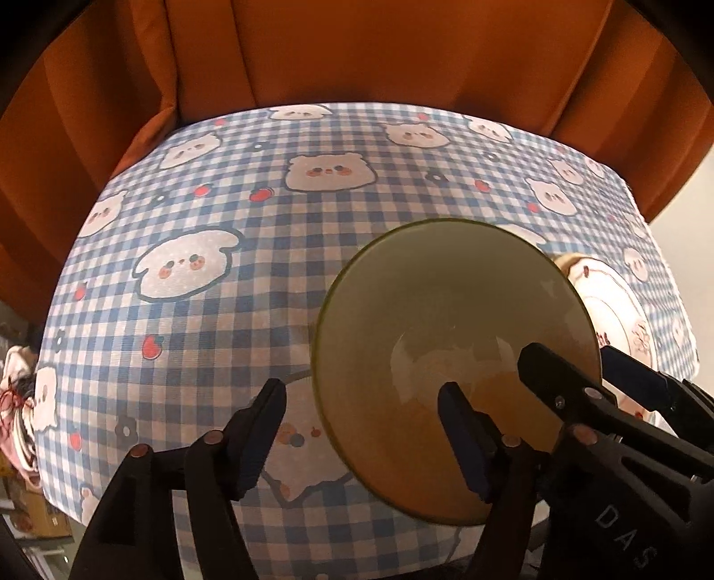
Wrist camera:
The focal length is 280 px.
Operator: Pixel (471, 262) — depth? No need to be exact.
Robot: 5 in
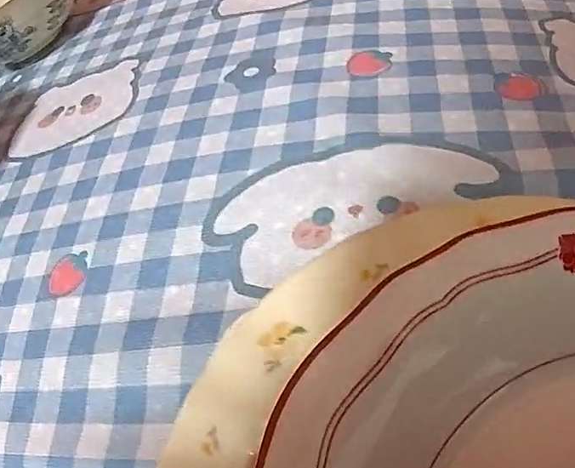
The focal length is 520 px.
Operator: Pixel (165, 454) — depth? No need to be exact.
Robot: 5 in
